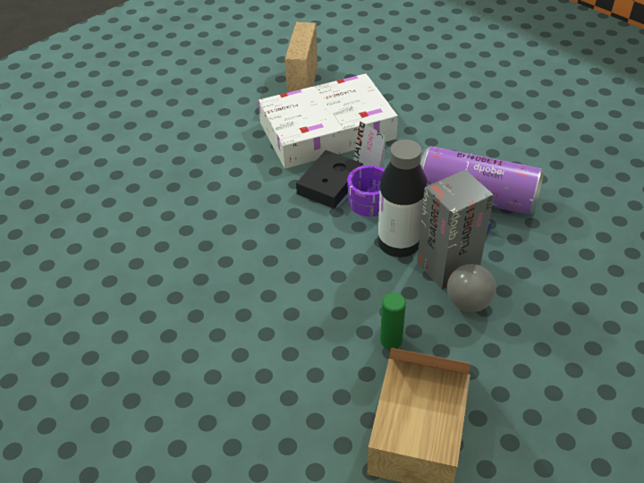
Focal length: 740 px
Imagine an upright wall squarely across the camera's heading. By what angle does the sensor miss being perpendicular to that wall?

43°

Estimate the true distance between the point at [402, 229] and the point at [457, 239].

7 centimetres

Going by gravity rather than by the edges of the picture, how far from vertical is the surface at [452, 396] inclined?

90°

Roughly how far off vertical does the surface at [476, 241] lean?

0°

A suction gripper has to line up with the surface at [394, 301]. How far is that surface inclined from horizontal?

0°

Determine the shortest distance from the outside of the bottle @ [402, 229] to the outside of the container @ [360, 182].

2 centimetres

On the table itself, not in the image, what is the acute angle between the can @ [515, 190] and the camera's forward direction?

69°

